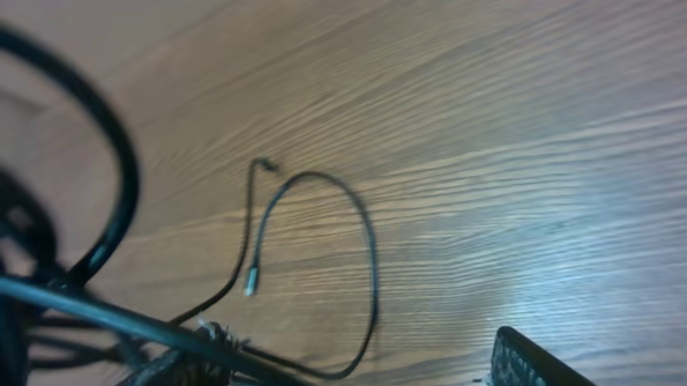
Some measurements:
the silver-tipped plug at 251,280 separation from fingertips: 13.5 inches
